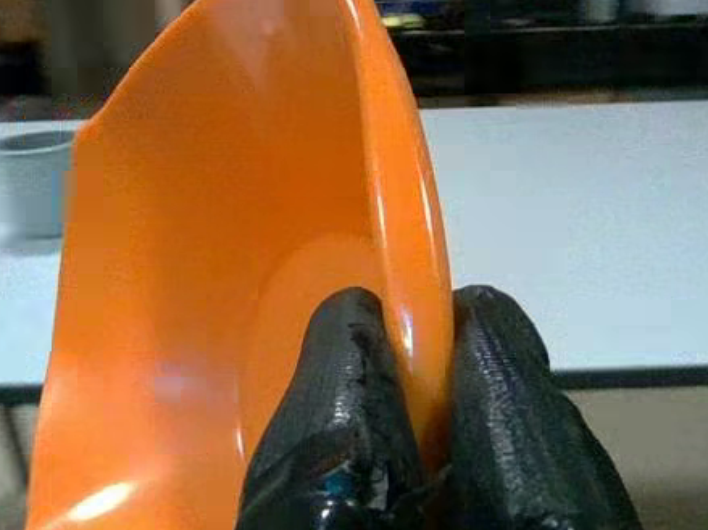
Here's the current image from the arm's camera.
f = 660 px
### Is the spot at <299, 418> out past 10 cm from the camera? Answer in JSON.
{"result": false}

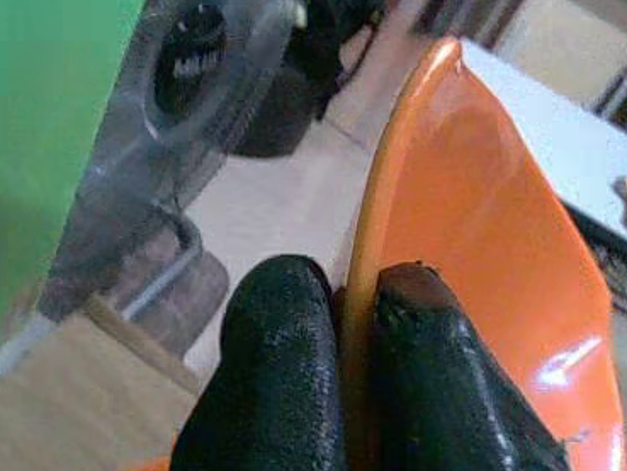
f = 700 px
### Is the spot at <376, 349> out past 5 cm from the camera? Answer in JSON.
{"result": true}

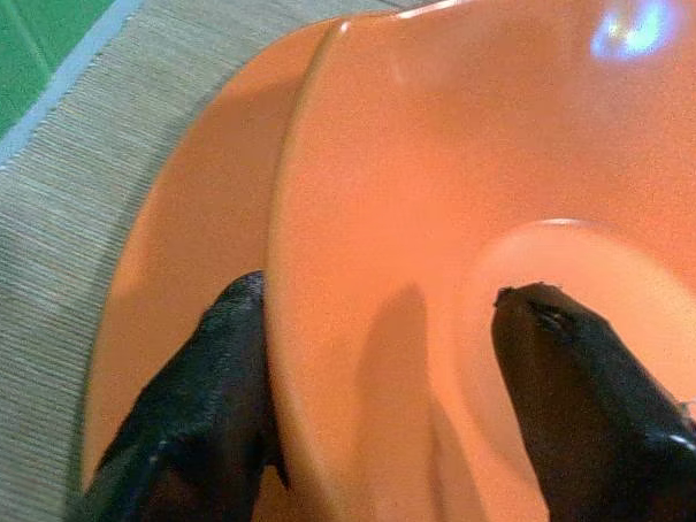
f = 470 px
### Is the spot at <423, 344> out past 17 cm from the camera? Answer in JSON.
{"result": false}

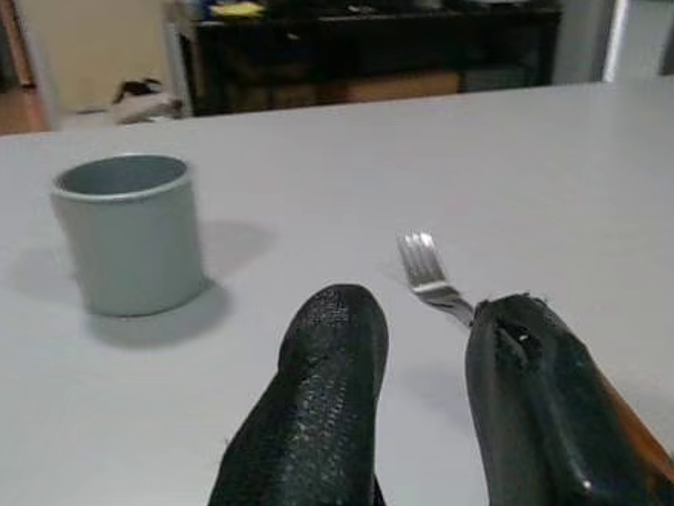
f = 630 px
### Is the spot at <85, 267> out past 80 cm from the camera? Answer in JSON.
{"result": false}

